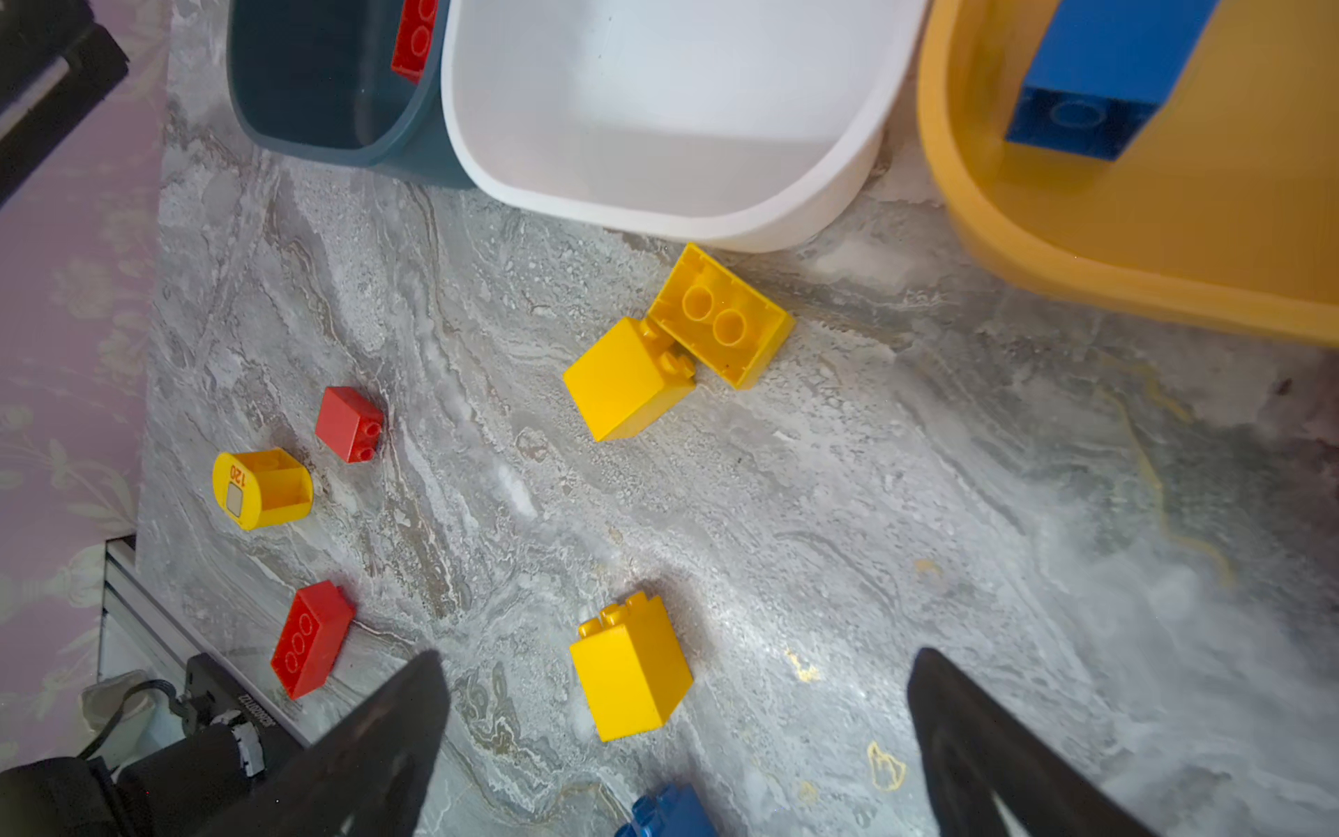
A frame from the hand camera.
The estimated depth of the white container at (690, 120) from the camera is 20.2 cm.
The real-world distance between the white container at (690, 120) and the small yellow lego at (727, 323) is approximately 9.0 cm.
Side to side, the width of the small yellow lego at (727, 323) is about 3.1 cm.
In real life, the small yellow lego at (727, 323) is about 4.9 cm long.
